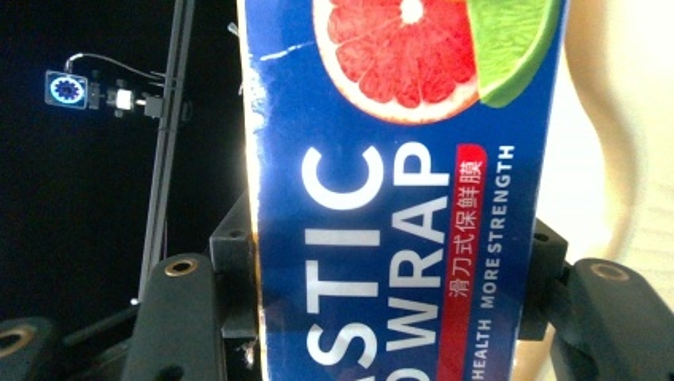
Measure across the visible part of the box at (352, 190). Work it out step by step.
Real size ≈ 5.6 cm
Opposite edges: (250, 190), (536, 190)
Apparent size = 536 - 250 = 286 px
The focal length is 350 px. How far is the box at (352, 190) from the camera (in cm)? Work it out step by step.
Depth = focal length × real size / apparent size = 350 × 5.6 / 286 = 6.9 cm
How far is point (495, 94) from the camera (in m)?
0.061
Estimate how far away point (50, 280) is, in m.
0.815
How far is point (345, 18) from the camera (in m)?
0.059
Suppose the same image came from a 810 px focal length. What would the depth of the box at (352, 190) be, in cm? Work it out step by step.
Depth = focal length × real size / apparent size = 810 × 5.6 / 286 = 15.9 cm
